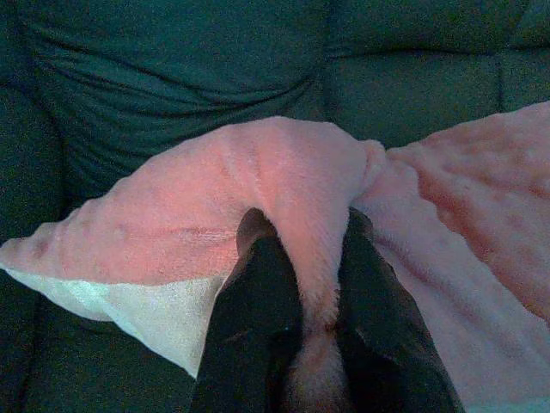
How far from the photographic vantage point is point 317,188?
0.247ft

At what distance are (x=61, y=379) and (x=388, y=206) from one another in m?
0.364

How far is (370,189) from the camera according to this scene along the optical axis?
11.1 centimetres

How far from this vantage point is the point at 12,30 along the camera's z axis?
18.62 inches

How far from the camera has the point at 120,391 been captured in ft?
1.079

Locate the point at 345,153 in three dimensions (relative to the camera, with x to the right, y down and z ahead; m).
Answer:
(0.019, -0.015, 0.098)

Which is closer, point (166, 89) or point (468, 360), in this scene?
point (468, 360)

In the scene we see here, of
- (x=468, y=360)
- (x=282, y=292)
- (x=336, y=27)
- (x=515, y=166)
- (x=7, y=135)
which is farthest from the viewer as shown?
(x=336, y=27)

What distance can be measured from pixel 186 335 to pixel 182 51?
0.495m

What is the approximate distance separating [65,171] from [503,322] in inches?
23.44

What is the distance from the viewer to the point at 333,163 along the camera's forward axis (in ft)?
0.289

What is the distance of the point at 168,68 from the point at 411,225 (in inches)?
19.95

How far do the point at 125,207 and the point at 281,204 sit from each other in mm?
92

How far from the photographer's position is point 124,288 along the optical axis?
131 millimetres

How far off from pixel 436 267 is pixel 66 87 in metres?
0.563

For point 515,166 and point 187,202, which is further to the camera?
point 515,166

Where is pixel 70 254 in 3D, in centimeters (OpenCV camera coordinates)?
(-9.3, 2.1, 15.6)

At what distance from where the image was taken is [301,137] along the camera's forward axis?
0.096 meters

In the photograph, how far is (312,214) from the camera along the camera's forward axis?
0.069 m

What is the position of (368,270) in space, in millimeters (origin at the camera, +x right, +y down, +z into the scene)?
(16, 11, 63)

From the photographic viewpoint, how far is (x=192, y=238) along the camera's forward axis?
0.381ft

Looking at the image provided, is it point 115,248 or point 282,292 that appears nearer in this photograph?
point 282,292

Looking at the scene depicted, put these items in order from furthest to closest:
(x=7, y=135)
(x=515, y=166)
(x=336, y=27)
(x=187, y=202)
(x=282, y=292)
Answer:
(x=336, y=27) > (x=7, y=135) > (x=515, y=166) > (x=187, y=202) > (x=282, y=292)
